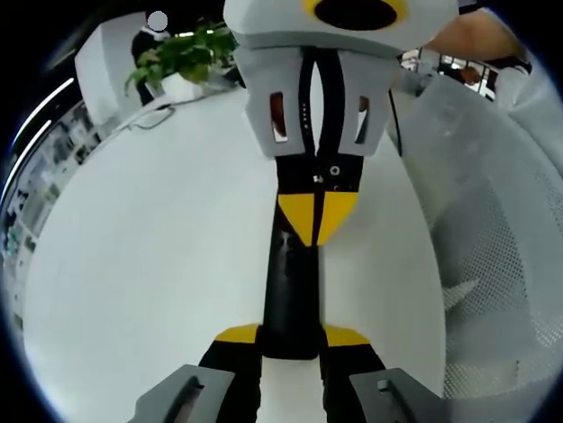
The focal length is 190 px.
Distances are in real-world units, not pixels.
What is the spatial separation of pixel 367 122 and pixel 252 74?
0.208 ft

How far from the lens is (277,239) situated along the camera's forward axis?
15.1 centimetres

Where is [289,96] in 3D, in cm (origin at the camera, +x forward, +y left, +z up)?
(7.9, -0.3, 5.5)

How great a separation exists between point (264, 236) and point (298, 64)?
5.42 inches

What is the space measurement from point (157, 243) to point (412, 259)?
0.26 meters

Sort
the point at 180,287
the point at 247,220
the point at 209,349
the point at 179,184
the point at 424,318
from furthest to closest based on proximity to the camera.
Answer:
the point at 179,184 > the point at 247,220 > the point at 180,287 > the point at 424,318 > the point at 209,349

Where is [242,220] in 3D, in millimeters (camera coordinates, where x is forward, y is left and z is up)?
(184, 38, -8)

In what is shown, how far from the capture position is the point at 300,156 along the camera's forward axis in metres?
0.10

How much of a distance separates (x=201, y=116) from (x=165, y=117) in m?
0.22

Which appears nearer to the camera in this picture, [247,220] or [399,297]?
[399,297]

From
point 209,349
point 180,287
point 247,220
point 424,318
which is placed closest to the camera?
point 209,349

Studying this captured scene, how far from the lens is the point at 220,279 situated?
0.15 meters

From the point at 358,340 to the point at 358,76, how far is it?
12.9 centimetres

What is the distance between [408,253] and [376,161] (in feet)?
0.44

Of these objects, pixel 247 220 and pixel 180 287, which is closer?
pixel 180 287

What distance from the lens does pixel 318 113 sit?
341 mm

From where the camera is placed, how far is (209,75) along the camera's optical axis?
1.603 ft

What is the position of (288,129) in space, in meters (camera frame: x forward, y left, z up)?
(0.089, -0.003, 0.041)

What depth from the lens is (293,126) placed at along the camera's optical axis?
88mm

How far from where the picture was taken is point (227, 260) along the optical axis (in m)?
0.16

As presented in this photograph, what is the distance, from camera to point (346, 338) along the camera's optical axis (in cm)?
7.5

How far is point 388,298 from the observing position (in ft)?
0.40

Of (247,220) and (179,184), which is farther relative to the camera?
(179,184)
